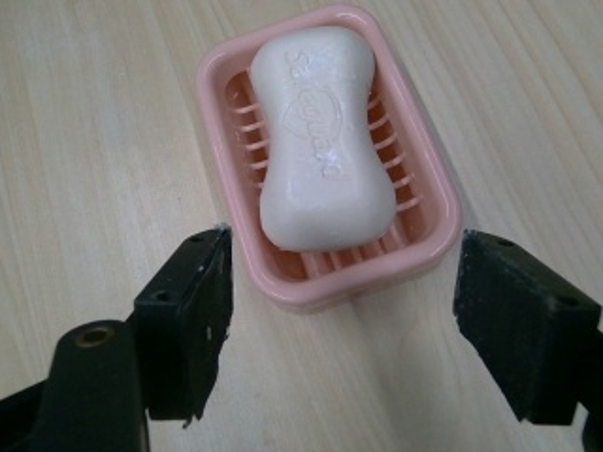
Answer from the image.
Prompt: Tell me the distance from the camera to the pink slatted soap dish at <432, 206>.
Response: 0.157 metres

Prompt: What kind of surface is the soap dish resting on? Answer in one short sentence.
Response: It is resting on a pale surface with a wood-grain look.

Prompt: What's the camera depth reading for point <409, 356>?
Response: 0.172 metres

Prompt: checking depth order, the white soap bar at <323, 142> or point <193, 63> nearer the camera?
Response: the white soap bar at <323, 142>

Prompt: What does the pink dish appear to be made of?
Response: Glossy plastic

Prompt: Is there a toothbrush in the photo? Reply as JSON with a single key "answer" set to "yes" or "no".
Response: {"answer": "no"}

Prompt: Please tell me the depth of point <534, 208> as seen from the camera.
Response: 0.180 metres

